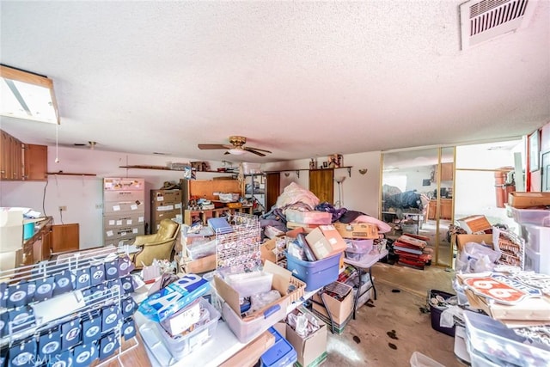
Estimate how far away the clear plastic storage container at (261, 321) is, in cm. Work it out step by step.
Endpoints: (221, 316), (287, 311)
Physical size: about 33.5 cm
Apparent size = sqrt((287 - 221)^2 + (316 - 311)^2) = 66 px
Focal length: about 190 px
Depth = focal length * physical size / apparent size = 190 * 33.5 / 66 = 96.4 cm
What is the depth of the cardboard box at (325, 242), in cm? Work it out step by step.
Endpoints: (318, 226), (332, 255)
Physical size: about 25.6 cm
Apparent size = sqrt((332 - 318)^2 + (255 - 226)^2) = 32 px
Depth = focal length * physical size / apparent size = 190 * 25.6 / 32 = 152.0 cm
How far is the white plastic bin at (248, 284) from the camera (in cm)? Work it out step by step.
Endpoints: (226, 282), (272, 275)
Physical size: about 29.9 cm
Apparent size = sqrt((272 - 226)^2 + (282 - 275)^2) = 47 px
Depth = focal length * physical size / apparent size = 190 * 29.9 / 47 = 120.9 cm
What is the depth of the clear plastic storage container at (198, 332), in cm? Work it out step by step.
Endpoints: (165, 345), (219, 312)
Physical size: about 27.5 cm
Apparent size = sqrt((219 - 165)^2 + (345 - 312)^2) = 63 px
Depth = focal length * physical size / apparent size = 190 * 27.5 / 63 = 82.9 cm
